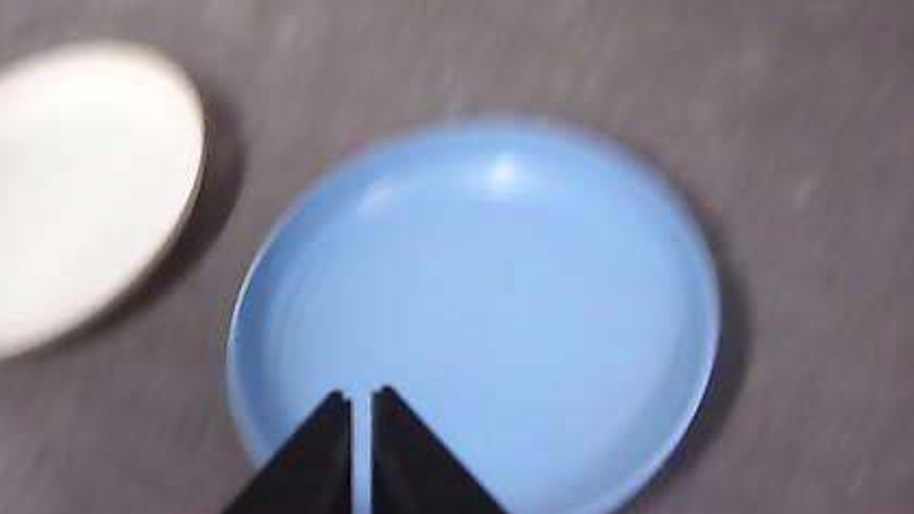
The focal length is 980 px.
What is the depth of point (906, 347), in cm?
36.4
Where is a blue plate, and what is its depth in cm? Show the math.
Position in the image: (505, 271)
Endpoints: (231, 331), (717, 331)
Size in pixels = 717 - 231 = 486 px
Actual size ≈ 19.8 cm
Distance from the camera = focal length · actual size / size in pixels = 980 · 19.8 / 486 = 39.9 cm
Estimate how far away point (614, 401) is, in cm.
37.8
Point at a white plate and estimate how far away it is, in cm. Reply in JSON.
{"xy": [31, 201], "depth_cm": 53.8}
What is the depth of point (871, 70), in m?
0.440
